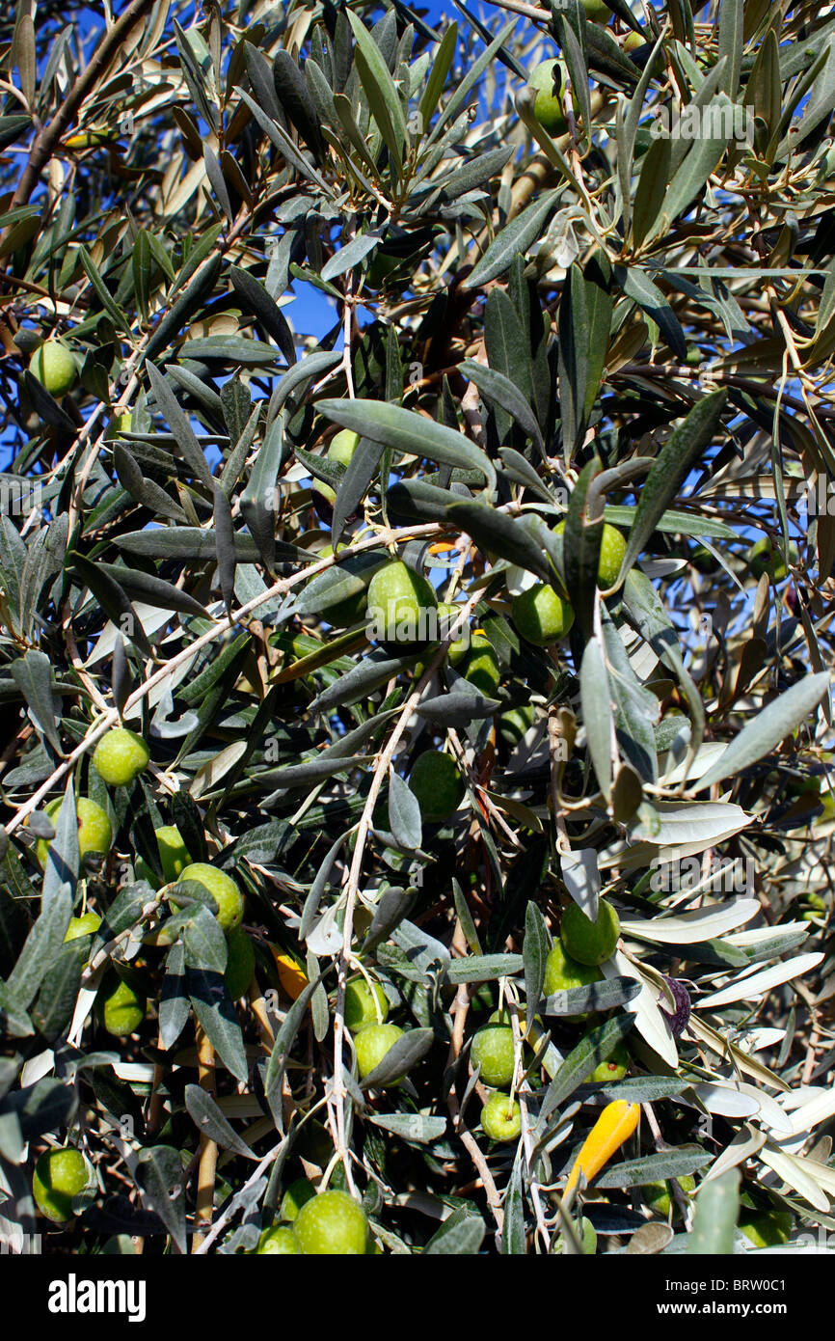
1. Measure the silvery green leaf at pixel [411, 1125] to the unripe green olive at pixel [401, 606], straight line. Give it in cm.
approx 13.8 centimeters
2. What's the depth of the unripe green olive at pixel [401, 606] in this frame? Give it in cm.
The unripe green olive at pixel [401, 606] sits about 24.4 centimeters away.
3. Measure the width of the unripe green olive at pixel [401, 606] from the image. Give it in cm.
Something like 1.8 centimeters.
